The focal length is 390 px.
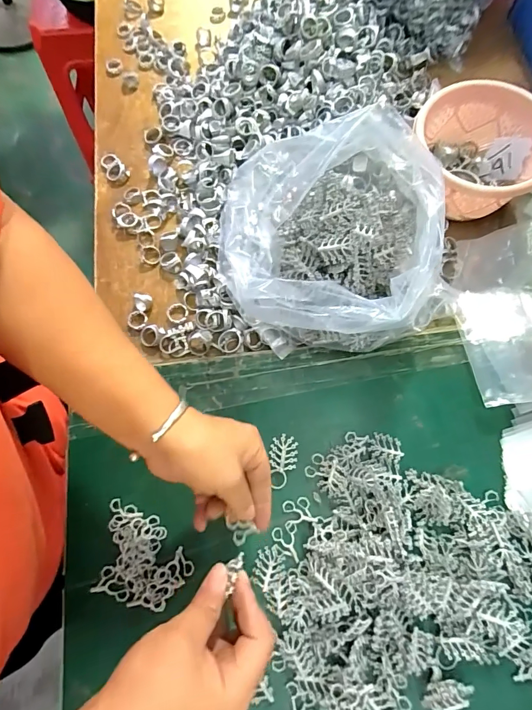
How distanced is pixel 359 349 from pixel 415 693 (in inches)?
12.13

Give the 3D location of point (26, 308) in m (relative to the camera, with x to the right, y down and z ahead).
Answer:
(-0.154, -0.030, 0.252)

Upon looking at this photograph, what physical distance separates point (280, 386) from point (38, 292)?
0.793 ft

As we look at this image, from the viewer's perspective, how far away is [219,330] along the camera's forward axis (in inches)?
17.47

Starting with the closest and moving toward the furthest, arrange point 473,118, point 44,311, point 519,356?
1. point 44,311
2. point 519,356
3. point 473,118

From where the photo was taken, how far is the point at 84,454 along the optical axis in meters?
0.407

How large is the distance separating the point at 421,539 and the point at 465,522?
1.83 inches

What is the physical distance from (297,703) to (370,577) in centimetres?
12.7

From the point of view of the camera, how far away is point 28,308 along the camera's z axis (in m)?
0.253

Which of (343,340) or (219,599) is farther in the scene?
(343,340)

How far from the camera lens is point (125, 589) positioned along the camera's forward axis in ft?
1.199

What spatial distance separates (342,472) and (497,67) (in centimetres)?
58.2

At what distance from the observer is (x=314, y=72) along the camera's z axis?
1.602 ft

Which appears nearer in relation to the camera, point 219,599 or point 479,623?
point 219,599

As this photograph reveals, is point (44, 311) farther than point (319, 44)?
No

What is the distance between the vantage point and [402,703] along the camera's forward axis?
33.0 cm

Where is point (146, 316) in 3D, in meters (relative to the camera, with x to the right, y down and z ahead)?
(-0.141, -0.045, 0.462)

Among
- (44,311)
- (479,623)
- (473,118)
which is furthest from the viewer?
(473,118)

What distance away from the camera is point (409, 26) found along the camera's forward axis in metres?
0.536

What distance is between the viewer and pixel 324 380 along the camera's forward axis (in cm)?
41.8

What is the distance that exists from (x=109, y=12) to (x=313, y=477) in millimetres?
764

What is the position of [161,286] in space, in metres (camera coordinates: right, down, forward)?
(-0.127, -0.084, 0.478)

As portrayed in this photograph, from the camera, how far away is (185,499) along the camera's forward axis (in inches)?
15.27
